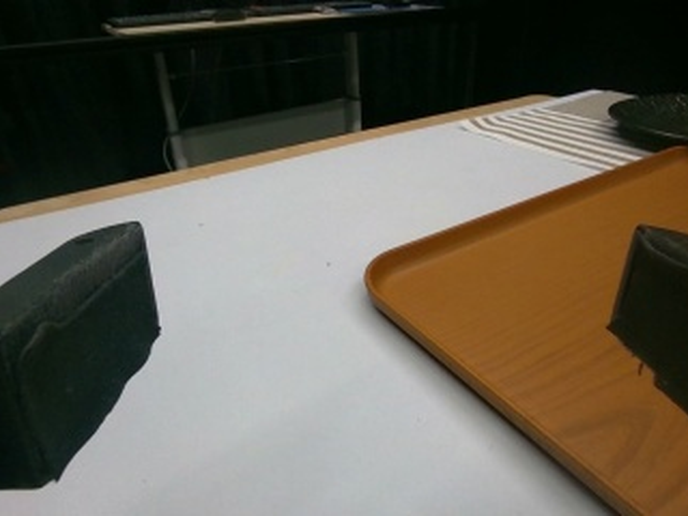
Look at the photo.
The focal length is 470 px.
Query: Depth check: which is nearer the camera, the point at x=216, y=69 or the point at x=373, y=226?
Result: The point at x=373, y=226
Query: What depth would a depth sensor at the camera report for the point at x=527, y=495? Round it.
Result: 16 cm
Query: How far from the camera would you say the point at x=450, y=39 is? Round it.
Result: 161 cm
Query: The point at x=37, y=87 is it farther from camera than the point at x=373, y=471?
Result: Yes
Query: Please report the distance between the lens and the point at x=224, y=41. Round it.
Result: 109 cm
